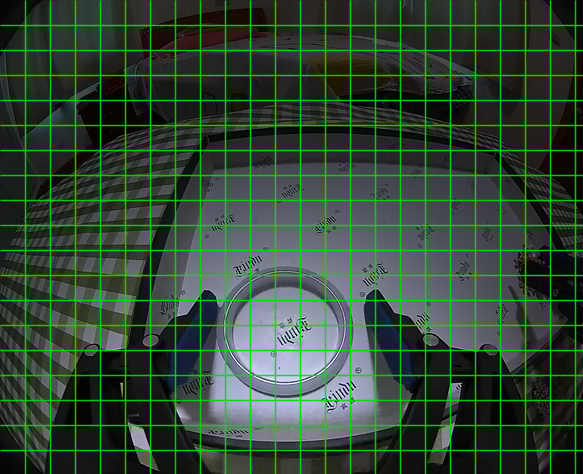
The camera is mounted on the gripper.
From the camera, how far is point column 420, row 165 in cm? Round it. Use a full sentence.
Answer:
Seen from the camera, point column 420, row 165 lies at a depth of 20 centimeters.
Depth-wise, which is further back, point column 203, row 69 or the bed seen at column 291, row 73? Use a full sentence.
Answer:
Checking point column 203, row 69 against the bed seen at column 291, row 73, the farther from the camera turns out to be point column 203, row 69.
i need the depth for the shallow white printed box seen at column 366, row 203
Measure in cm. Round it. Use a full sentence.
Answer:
The shallow white printed box seen at column 366, row 203 lies at roughly 17 centimeters from the camera.
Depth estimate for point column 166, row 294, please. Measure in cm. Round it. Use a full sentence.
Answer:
Point column 166, row 294 lies at roughly 11 centimeters from the camera.
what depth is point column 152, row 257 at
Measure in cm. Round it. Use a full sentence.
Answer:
The distance between the lens and point column 152, row 257 is 11 centimeters.
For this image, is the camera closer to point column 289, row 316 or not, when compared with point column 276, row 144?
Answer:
yep
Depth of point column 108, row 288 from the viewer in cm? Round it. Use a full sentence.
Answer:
The distance from the camera to point column 108, row 288 is 13 centimeters.
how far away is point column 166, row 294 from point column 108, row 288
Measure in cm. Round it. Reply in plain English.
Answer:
Straight-line distance, point column 108, row 288 to point column 166, row 294: 7 centimeters.
